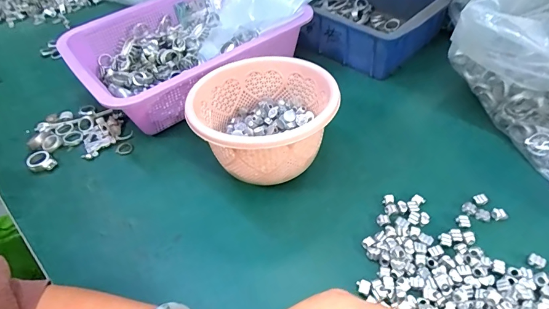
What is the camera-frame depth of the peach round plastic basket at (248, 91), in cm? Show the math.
Edges: (184, 108), (339, 108)
True size across the view ≈ 16.7 cm
Size in pixels = 339 − 184 = 155 px
Focal length ≈ 360 px
Distance = focal length × true size / size in pixels = 360 × 16.7 / 155 = 38.8 cm
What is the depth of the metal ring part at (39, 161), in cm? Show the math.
Edges: (25, 163), (56, 161)
True size across the view ≈ 3.7 cm
Size in pixels = √((56 − 25)² + (163 − 161)²) = 31 px
Distance = focal length × true size / size in pixels = 360 × 3.7 / 31 = 43.0 cm
